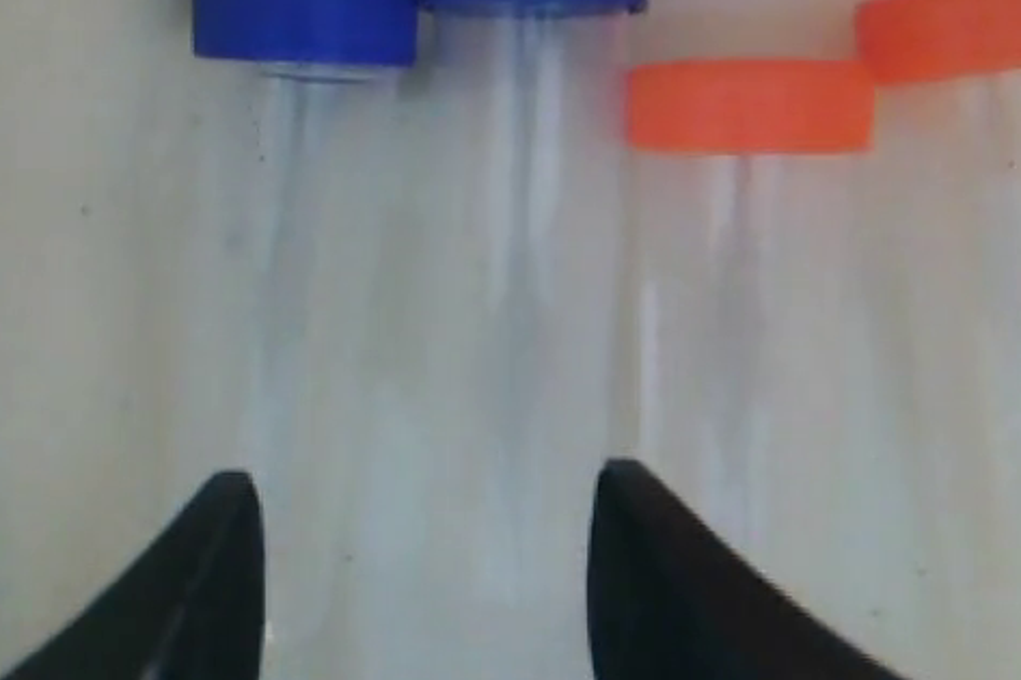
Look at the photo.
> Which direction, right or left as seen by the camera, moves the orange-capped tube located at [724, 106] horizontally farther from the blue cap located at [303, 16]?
Right
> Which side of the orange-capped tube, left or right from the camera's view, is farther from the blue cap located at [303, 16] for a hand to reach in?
Right
